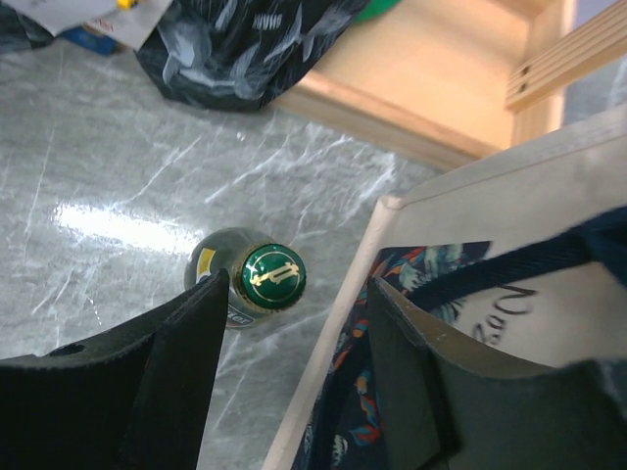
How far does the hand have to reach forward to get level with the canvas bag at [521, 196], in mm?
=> Roughly 65 mm.
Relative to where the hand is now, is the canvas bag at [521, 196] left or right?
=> Pretty sure it's right.
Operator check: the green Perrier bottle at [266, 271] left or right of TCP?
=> Left!
